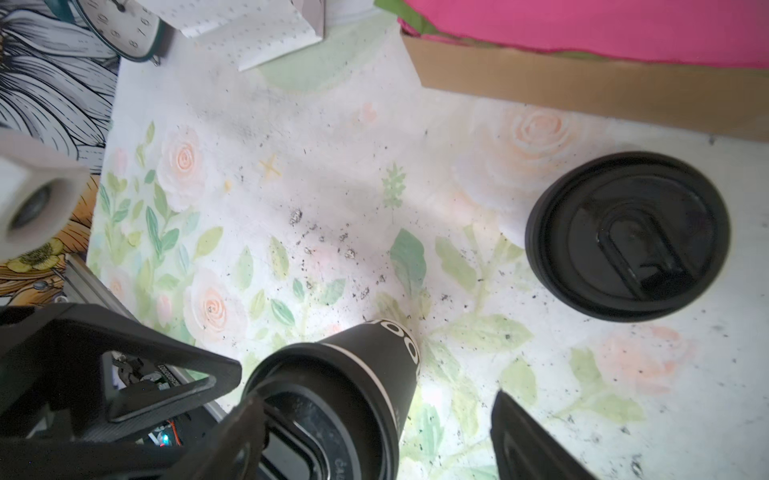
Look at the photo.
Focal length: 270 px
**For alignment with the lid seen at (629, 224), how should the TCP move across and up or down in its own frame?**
right 13.2 centimeters, up 3.6 centimeters

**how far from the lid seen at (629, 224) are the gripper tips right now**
15.5 centimeters

